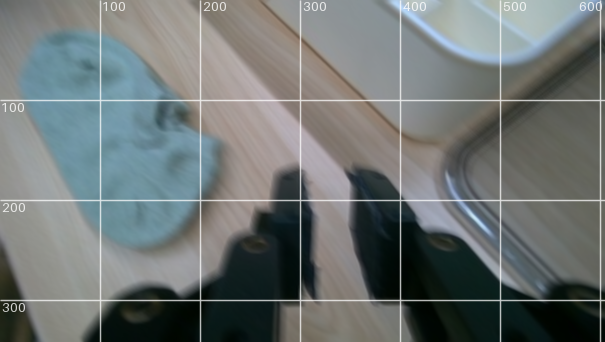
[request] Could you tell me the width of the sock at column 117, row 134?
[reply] 0.080 meters
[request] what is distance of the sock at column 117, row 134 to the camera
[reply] 0.191 meters
